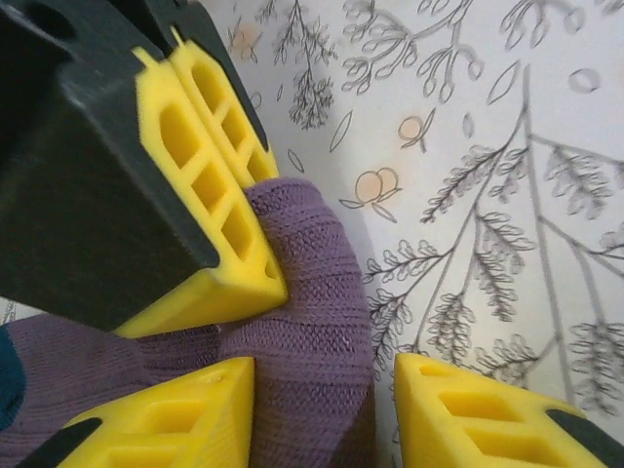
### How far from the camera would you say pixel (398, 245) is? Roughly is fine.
Looks like 0.11 metres.

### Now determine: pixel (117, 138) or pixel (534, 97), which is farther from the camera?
The farther one is pixel (534, 97).

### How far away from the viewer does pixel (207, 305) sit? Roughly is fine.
It's about 0.08 metres away.

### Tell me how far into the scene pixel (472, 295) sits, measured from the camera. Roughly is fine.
0.09 metres or so.

